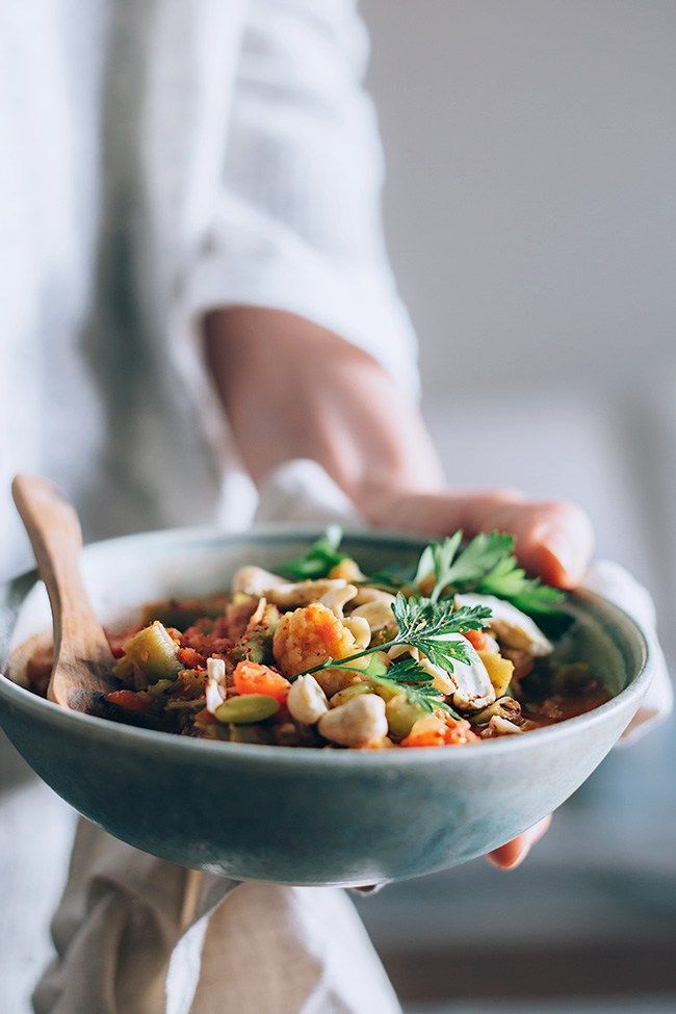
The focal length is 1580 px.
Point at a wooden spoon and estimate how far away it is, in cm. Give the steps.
Pixel: (66, 596)
Edges: (34, 475), (93, 710)
Size in pixels = √((93 - 34)² + (710 - 475)²) = 242 px
Physical size ≈ 7.7 cm
Depth = focal length × physical size / size in pixels = 1580 × 7.7 / 242 = 50.3 cm
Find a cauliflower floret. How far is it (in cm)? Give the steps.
Pixel: (315, 645)
Edges: (282, 618), (355, 678)
Size in pixels = √((355 - 282)² + (678 - 618)²) = 94 px
Physical size ≈ 2.8 cm
Depth = focal length × physical size / size in pixels = 1580 × 2.8 / 94 = 47.1 cm
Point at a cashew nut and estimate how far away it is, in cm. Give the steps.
Pixel: (356, 722)
Edges: (320, 732), (384, 712)
Size in pixels = √((384 - 320)² + (732 - 712)²) = 67 px
Physical size ≈ 1.8 cm
Depth = focal length × physical size / size in pixels = 1580 × 1.8 / 67 = 42.4 cm
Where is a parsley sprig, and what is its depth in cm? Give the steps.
Pixel: (422, 631)
Edges: (291, 677), (489, 615)
Size in pixels = √((489 - 291)² + (677 - 615)²) = 207 px
Physical size ≈ 6.3 cm
Depth = focal length × physical size / size in pixels = 1580 × 6.3 / 207 = 48.1 cm
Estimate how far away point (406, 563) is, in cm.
58.0
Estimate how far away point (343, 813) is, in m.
0.408
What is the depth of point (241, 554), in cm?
58.9
